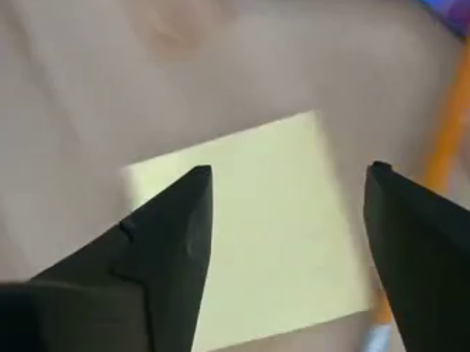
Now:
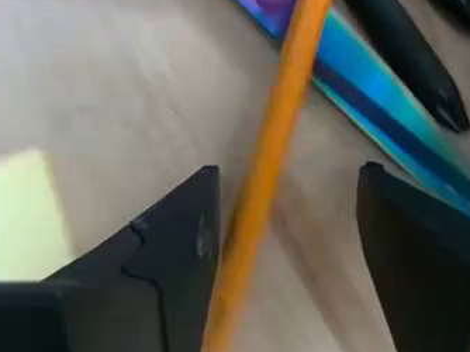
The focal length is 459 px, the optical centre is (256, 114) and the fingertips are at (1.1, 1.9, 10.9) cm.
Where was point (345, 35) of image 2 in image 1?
out of view
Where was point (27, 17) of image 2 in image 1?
[300, 32]
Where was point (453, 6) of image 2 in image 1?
out of view
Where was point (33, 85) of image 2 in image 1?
[306, 72]
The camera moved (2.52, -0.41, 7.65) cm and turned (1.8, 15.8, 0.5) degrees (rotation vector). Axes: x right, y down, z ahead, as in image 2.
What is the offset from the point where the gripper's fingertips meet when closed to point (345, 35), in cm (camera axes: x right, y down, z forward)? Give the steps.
Match in image 1: out of view, so can't triangulate
Estimated depth ≈ 11.9 cm
Right of the camera = (x - centre x) * depth / focal length = (345 - 256) * 11.9 / 459 = 2.3 cm
Down from the camera = (y - centre y) * depth / focal length = (35 - 114) * 11.9 / 459 = -2.0 cm
From the fingertips = (right, down, depth) - fingertips = (2.3, -2.0, 11.9) - (1.1, 1.9, 10.9) = (1.2, -3.9, 1.0) cm
Between the fingers? no
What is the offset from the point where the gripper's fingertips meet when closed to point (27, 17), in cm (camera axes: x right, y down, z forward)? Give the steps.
Match in image 1: (300, 32)
Lens distortion: small
Without the rotation = (300, 32) rotated by (-1.8, -15.8, -0.5) degrees = (172, 46)
Parallax in x = 172 - 27 = 145 px
Pixels from centre = 172 - 256 = -84 px
Depth = (focal length * move right - pixels from centre * move ahead) / parallax = (459 * 2.52 - (-84) * 7.65) / 145 = (1156.68 - (-642.6)) / 145 = 1799.28 / 145 = 12.4 cm
Right of the camera = (x - centre x) * depth / focal length = (27 - 256) * 12.4 / 459 = -6.2 cm
Down from the camera = (y - centre y) * depth / focal length = (17 - 114) * 12.4 / 459 = -2.6 cm
From the fingertips = (right, down, depth) - fingertips = (-6.2, -2.6, 12.4) - (1.1, 1.9, 10.9) = (-7.3, -4.5, 1.5) cm
Between the fingers? no
